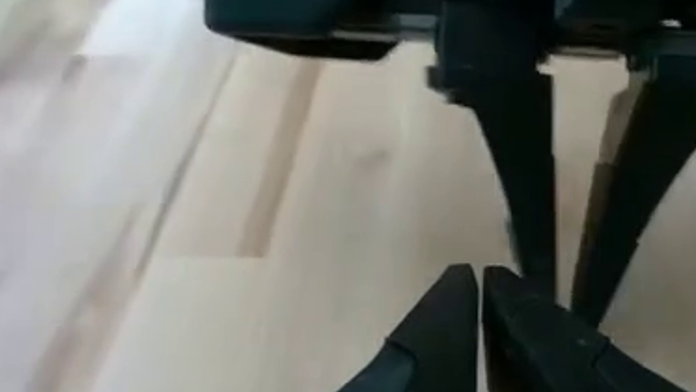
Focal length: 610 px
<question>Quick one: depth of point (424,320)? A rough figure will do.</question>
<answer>approximately 8 cm</answer>
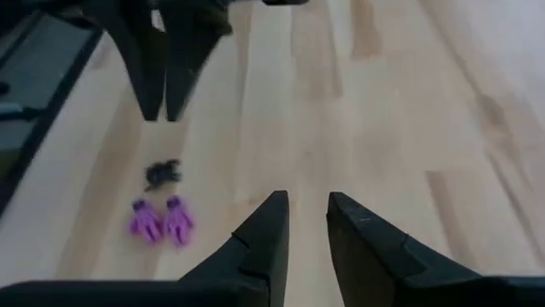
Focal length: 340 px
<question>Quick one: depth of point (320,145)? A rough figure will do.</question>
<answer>approximately 26 cm</answer>
